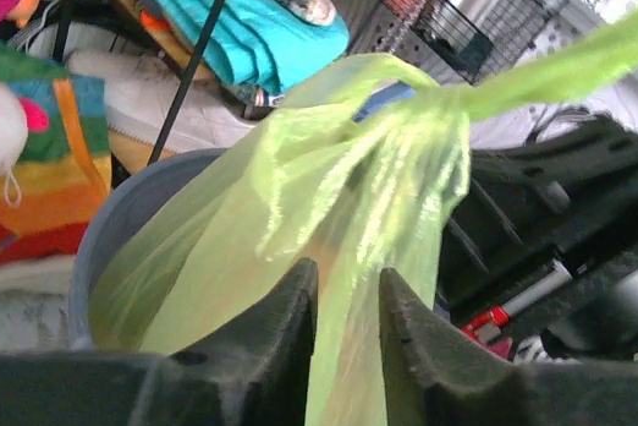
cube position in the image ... can't see any cube
bag (x, y) ... x=364, y=167
